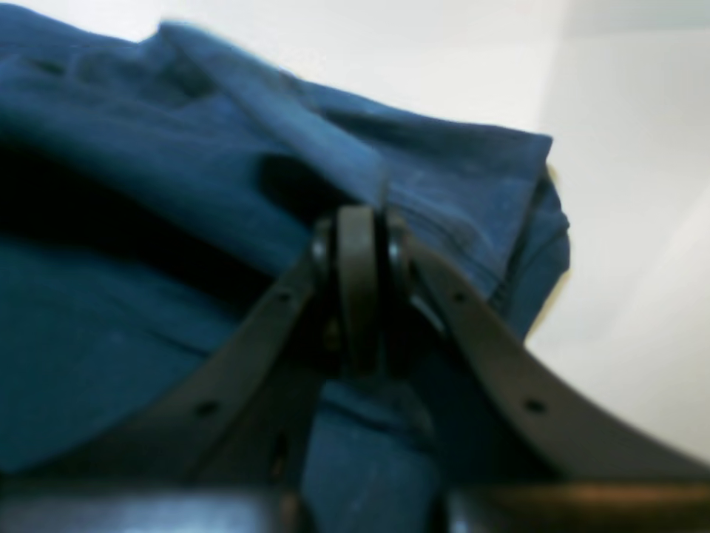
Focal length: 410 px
farther of point column 192, row 345 and point column 421, row 29 ... point column 421, row 29
distance from camera to point column 472, row 446 (centimetres) ... 7
point column 489, row 38–point column 387, row 86 distance (centimetres) ... 7
point column 538, row 335 distance to camera (centimetres) ... 20
lens-to-point column 450, row 152 distance (centimetres) ... 19
